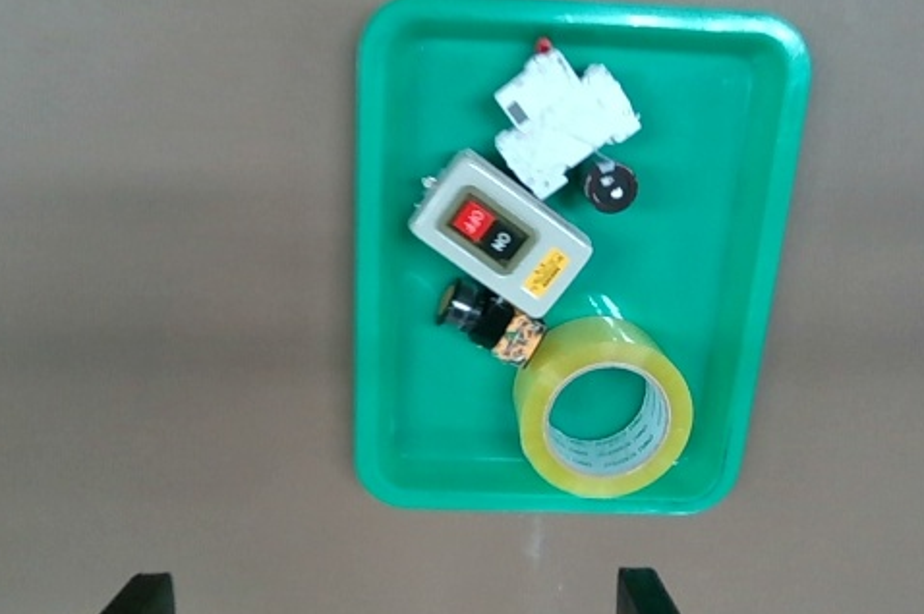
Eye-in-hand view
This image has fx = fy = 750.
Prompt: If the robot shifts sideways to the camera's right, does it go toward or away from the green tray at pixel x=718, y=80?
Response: toward

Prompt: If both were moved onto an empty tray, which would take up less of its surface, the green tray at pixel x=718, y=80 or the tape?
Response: the tape

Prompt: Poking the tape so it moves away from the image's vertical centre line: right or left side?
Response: left

